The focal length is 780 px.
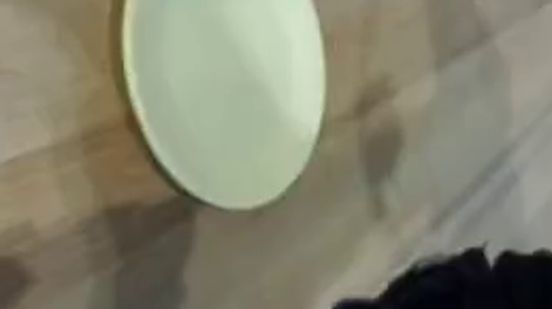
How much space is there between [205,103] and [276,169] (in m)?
0.045

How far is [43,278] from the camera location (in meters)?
0.241

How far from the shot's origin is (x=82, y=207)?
0.254 m

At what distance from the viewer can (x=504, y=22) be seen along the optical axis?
0.542 meters

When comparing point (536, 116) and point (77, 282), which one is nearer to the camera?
point (77, 282)

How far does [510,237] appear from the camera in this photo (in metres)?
0.549

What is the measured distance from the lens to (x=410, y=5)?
1.426ft

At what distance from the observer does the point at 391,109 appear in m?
0.415

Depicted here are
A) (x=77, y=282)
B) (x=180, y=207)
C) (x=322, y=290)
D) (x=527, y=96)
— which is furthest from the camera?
(x=527, y=96)

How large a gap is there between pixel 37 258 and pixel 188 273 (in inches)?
2.62

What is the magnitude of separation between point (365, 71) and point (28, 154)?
0.661 ft

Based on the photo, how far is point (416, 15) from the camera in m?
0.441

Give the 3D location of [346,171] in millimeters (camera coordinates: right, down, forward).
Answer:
(35, 9, 379)

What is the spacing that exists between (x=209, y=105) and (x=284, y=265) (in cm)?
8.4

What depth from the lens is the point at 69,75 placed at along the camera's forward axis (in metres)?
0.253

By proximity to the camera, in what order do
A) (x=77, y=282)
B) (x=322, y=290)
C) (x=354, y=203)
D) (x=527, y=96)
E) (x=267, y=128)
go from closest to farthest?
(x=77, y=282), (x=267, y=128), (x=322, y=290), (x=354, y=203), (x=527, y=96)

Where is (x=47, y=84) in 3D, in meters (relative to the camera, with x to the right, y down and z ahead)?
(-0.070, -0.021, 0.246)

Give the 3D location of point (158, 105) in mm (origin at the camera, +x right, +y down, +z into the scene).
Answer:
(-40, -17, 274)

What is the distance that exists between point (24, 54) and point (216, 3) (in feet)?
0.277

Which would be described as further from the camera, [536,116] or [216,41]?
[536,116]

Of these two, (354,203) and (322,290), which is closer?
(322,290)

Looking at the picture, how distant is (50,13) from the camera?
248mm

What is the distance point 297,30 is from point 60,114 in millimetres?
124
